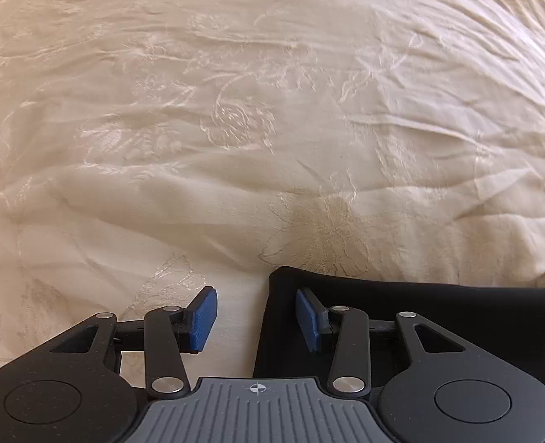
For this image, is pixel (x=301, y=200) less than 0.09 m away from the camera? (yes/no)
no
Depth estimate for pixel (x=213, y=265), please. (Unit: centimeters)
17 cm
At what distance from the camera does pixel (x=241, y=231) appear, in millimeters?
172 mm
